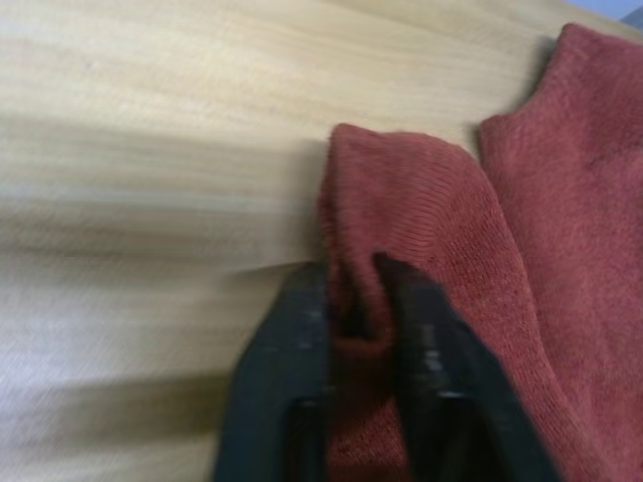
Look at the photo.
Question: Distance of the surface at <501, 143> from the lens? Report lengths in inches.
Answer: 5.6

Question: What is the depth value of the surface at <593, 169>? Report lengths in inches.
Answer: 6.1

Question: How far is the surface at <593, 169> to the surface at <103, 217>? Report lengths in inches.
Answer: 6.8

